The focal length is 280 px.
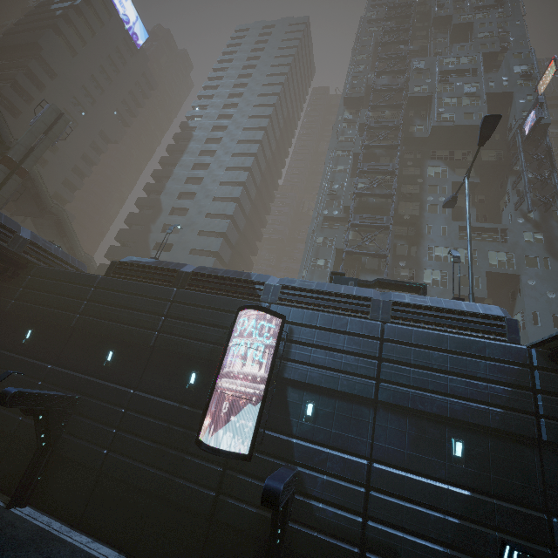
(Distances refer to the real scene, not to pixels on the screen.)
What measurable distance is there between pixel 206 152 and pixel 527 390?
159ft

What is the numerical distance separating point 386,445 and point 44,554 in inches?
543

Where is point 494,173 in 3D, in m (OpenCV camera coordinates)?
(26.83, -13.17, 34.69)

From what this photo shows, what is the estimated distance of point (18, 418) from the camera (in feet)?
50.0

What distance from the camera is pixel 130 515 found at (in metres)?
12.3

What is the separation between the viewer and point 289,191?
78250mm

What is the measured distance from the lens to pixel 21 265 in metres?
20.1

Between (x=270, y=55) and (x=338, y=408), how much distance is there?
216 ft

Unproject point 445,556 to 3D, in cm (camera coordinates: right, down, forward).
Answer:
(582, 968, 973)

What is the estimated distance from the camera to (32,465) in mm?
13336

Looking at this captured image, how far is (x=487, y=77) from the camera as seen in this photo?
40.6 m

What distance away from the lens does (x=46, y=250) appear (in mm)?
21266

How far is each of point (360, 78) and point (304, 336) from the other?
46.8 m

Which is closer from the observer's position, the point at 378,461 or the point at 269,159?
the point at 378,461

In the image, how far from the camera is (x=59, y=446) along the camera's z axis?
14.1 meters

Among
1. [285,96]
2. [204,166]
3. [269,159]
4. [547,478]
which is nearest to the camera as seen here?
[547,478]

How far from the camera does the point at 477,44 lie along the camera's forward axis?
4197 centimetres

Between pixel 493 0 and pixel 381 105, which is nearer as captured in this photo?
pixel 381 105

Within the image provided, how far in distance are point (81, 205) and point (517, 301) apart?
282 ft

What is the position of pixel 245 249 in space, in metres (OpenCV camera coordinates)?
(-5.28, -4.59, 43.88)

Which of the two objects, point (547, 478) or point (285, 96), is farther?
point (285, 96)

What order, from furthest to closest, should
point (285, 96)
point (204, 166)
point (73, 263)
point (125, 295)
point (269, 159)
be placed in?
point (285, 96) > point (269, 159) > point (204, 166) > point (73, 263) > point (125, 295)

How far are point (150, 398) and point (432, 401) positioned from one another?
1340cm
